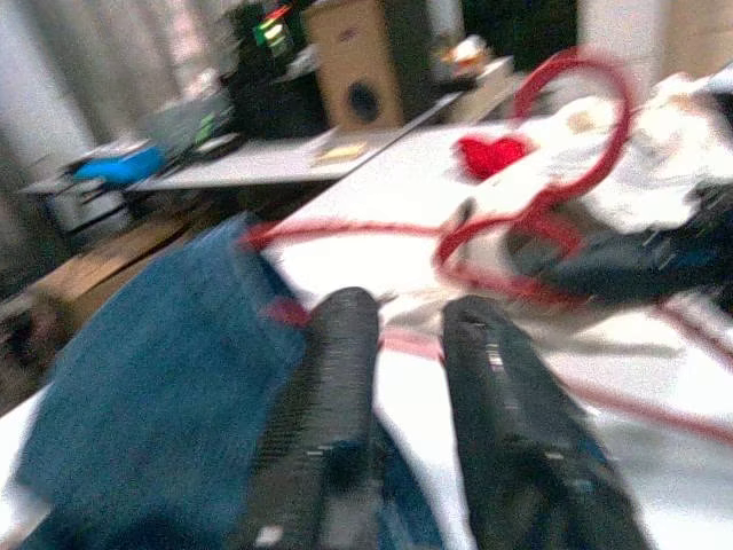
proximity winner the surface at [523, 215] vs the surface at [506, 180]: The surface at [523, 215]
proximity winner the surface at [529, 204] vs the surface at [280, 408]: The surface at [280, 408]
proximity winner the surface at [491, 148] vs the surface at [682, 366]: The surface at [682, 366]
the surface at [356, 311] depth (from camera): 9.1 centimetres
